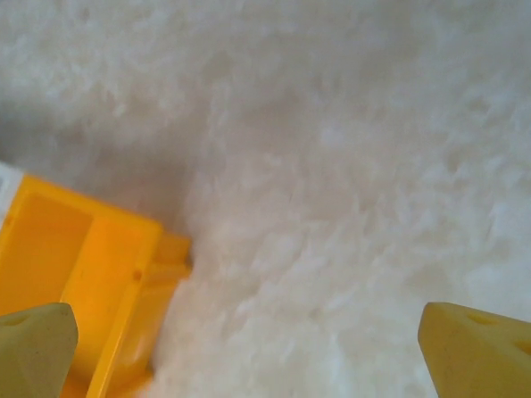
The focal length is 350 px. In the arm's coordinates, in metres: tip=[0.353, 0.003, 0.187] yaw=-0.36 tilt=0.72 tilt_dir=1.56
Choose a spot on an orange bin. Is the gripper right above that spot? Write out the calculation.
Orange bin: at (73, 250)
Going straight down, the gripper lands at: (314, 284)
Error right in the image ≈ -0.206 m
Error up in the image ≈ 0.026 m
Image right, in the arm's axes = (cos(yaw), sin(yaw)) = (cos(-0.36), sin(-0.36)) = (0.936, -0.352)
Image up, in the arm's axes = (-sin(yaw), cos(yaw)) = (0.352, 0.936)
Move = error right * image right + error up * image up = -0.206 * (0.936, -0.352) + 0.026 * (0.352, 0.936) = (-0.184, 0.097) m
Goal = tip + move = (0.353, 0.003) + (-0.184, 0.097) = (0.169, 0.100) m
Distance to move = sqrt((-0.184)^2 + 0.097^2) = 0.208 m
Lined up (within 0.02 m)? 0.208 >= 0.02, so no
